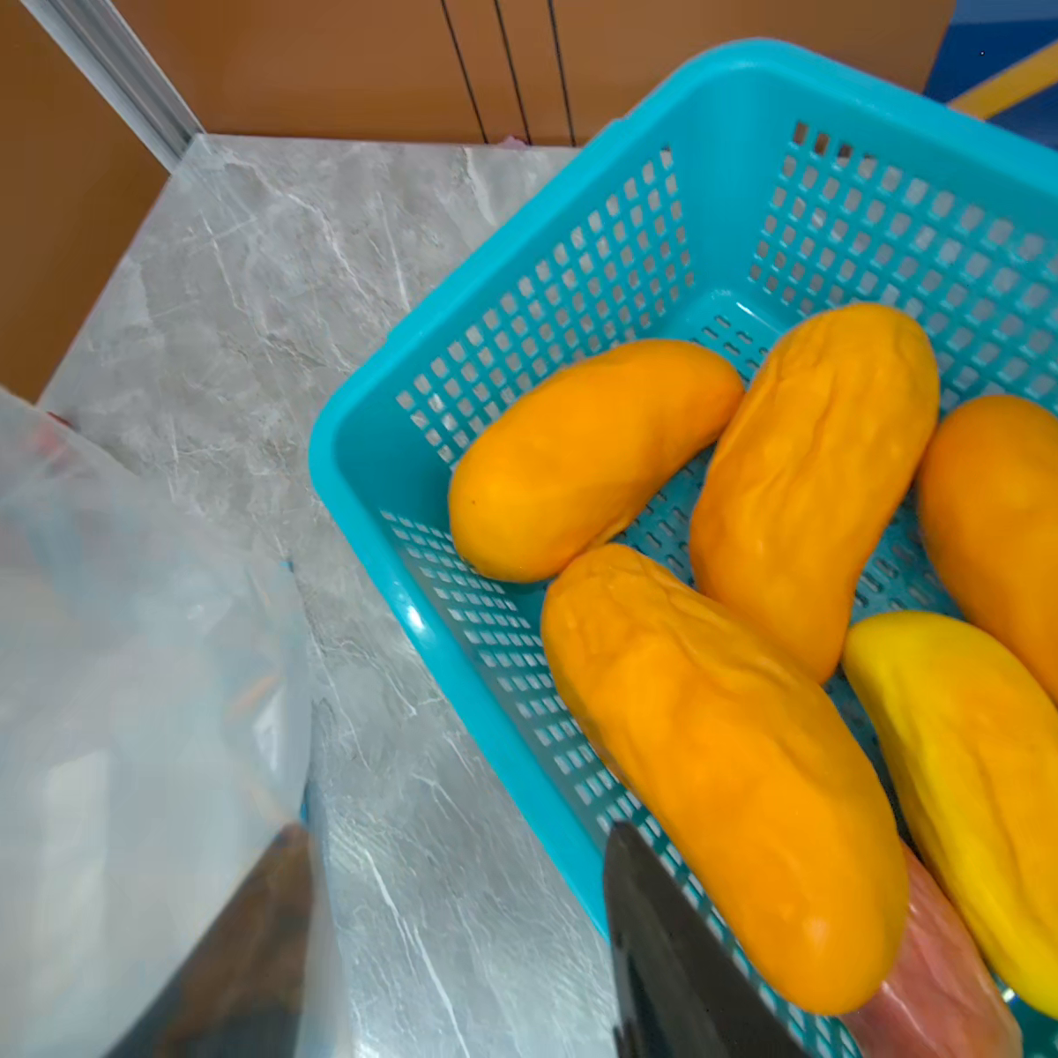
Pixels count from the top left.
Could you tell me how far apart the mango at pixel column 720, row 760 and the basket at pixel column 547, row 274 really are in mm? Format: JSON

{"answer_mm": 204}

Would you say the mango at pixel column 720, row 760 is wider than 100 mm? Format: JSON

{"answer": false}

